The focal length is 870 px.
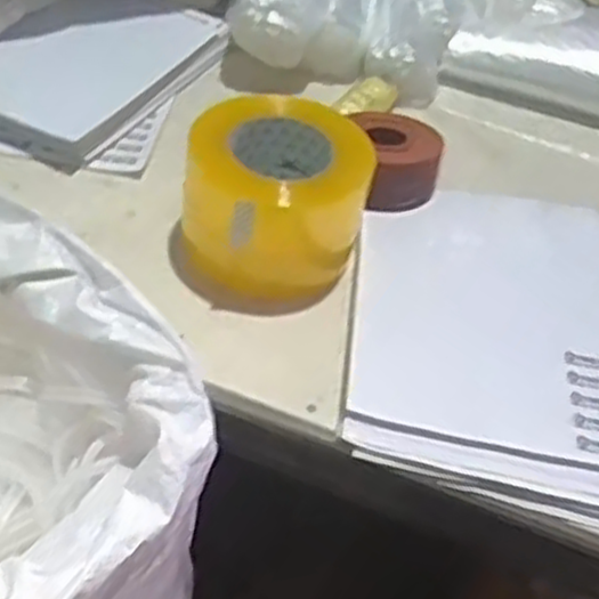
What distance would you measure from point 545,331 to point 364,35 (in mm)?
364

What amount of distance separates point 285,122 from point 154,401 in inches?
11.89

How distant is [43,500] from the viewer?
1.604 feet

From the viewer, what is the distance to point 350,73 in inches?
35.97

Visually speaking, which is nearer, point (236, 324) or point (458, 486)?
point (458, 486)

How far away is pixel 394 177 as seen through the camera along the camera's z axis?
2.357 feet

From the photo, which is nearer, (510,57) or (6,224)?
(6,224)

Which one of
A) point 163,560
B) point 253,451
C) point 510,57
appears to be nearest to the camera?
point 163,560

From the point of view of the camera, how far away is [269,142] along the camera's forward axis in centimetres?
69.6

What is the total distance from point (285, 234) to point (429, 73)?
325mm

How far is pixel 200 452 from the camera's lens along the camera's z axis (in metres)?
0.437

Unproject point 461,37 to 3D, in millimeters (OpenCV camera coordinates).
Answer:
(171, -279, 942)

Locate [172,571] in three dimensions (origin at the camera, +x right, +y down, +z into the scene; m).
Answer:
(-0.071, 0.153, 0.486)

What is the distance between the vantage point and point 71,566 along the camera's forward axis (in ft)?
1.314

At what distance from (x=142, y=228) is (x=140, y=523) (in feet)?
1.099

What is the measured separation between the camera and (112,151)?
0.770 metres

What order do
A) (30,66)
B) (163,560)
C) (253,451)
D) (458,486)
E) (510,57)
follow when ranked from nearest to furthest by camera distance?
(163,560) < (458,486) < (253,451) < (30,66) < (510,57)

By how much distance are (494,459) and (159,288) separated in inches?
10.68

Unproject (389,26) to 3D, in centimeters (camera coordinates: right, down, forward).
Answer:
(9.3, -28.3, 91.3)

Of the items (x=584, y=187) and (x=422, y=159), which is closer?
(x=422, y=159)

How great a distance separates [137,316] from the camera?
50.4 centimetres

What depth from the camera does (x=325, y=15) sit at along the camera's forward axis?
867 mm

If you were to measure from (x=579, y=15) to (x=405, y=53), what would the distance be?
0.221m
